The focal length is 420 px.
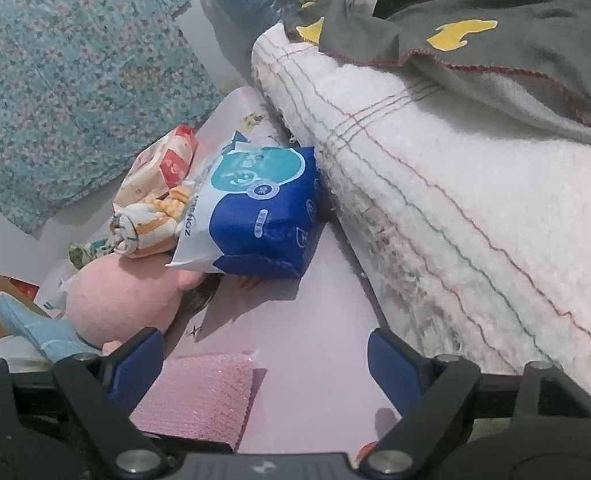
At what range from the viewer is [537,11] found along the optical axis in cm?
24.4

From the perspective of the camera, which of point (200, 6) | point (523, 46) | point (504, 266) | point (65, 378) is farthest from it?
point (200, 6)

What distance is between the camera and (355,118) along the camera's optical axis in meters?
0.261

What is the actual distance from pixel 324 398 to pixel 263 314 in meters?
0.083

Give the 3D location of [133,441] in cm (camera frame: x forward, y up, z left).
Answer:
(6.0, -3.2, 2.5)

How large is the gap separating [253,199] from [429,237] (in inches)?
4.98

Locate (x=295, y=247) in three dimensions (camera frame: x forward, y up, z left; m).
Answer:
(0.253, -0.004, 0.000)

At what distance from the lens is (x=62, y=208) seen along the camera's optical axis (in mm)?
1836

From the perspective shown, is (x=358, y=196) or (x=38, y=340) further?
(x=38, y=340)

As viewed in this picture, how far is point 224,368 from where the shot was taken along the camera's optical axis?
21.9cm

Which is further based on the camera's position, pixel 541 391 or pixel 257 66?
pixel 257 66

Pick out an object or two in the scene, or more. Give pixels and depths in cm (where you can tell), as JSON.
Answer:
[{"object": "white blanket", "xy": [487, 230], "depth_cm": 14.8}, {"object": "grey quilt", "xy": [544, 18]}]

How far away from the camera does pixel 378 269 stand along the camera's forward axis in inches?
8.05

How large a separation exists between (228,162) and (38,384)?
242 mm

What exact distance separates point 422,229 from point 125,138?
1.805 m

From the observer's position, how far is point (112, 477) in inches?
2.06

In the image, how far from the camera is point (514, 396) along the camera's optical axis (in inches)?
3.16

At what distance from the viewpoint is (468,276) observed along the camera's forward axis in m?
0.145
